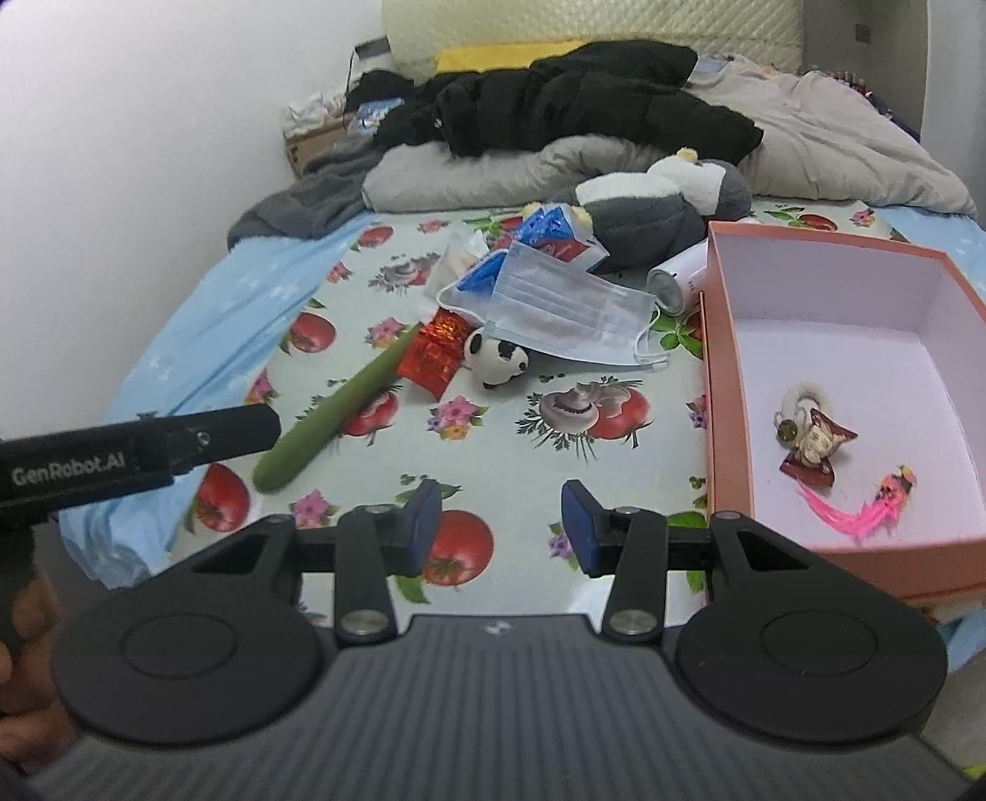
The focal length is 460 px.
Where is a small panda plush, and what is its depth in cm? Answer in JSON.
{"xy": [496, 361], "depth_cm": 43.5}
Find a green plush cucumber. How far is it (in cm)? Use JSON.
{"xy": [335, 413], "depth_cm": 45.8}
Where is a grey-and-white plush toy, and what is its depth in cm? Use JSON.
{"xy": [659, 210], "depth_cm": 48.9}
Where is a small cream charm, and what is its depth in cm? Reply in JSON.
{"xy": [810, 441], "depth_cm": 31.7}
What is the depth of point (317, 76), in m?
1.64
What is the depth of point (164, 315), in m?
1.24
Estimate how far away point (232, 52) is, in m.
1.21
